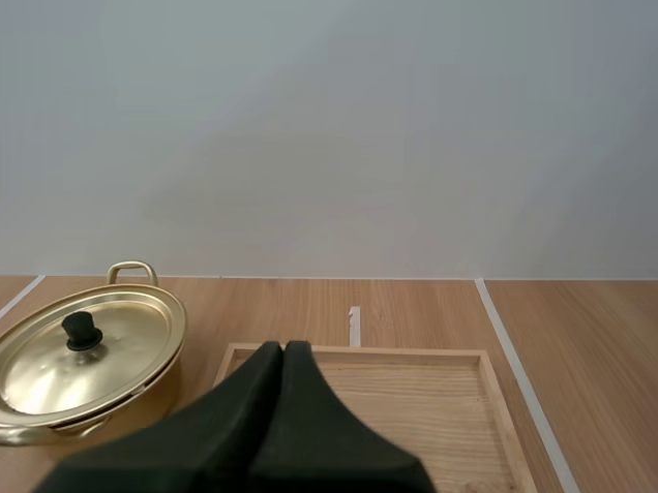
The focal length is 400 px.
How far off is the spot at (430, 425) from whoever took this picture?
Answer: The distance from the camera to the spot at (430, 425) comes out to 34.1 cm.
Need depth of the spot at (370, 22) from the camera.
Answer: Relative to the camera, the spot at (370, 22) sits at a depth of 36.9 cm.
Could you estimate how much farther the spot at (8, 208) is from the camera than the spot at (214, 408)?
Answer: The distance from the camera to the spot at (8, 208) minus the distance to the spot at (214, 408) comes out to 44.2 cm.
